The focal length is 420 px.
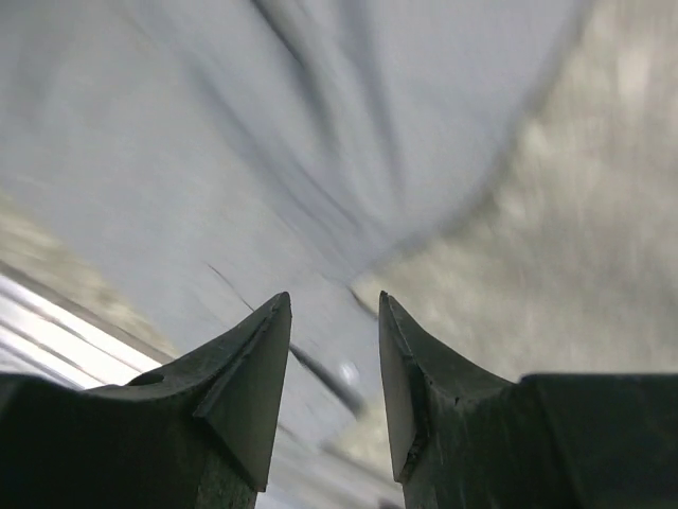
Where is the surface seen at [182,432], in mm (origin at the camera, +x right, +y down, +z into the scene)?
(-22, 24, 55)

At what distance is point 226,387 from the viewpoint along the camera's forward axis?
0.241ft

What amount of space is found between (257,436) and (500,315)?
7.54 inches

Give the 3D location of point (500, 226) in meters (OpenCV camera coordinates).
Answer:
(0.087, -0.015, 0.236)

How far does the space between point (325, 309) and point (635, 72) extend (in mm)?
212

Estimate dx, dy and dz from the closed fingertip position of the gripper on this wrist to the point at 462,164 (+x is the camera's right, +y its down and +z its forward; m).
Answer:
(0.069, -0.067, 0.081)

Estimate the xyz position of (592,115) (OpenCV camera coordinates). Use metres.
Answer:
(0.125, -0.070, 0.210)

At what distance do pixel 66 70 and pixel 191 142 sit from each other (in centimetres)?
9.4

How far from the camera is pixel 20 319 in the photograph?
0.332 meters

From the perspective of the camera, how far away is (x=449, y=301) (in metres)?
0.256

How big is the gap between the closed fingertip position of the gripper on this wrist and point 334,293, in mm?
121

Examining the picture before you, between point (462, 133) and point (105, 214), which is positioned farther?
point (105, 214)

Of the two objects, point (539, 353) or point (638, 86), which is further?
point (539, 353)

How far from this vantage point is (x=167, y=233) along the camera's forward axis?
0.282 metres

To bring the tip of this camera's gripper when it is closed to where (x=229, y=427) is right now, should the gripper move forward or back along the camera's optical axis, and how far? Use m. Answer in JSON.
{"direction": "back", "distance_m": 0.074}

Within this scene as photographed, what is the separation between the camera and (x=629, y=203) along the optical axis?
21.9 cm

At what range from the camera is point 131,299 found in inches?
12.00

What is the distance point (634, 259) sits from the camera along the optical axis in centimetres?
22.7

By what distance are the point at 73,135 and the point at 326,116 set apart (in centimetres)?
17.5

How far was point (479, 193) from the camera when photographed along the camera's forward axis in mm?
233

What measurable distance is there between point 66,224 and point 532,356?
1.085 feet

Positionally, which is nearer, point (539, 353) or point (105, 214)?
point (539, 353)

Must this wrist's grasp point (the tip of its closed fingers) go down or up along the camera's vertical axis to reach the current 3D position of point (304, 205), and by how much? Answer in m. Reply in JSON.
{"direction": "up", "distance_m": 0.047}

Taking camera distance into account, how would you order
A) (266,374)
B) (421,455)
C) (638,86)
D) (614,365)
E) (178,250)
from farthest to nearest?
(178,250)
(614,365)
(638,86)
(266,374)
(421,455)

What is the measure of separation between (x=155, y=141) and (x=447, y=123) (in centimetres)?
18.1

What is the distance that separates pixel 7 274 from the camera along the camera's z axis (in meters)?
0.323

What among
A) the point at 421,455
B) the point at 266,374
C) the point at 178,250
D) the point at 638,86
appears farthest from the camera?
the point at 178,250
